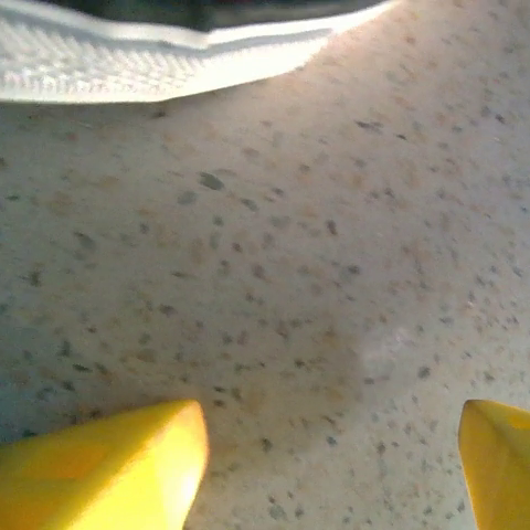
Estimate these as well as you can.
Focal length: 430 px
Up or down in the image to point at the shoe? Up
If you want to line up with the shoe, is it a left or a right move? Left
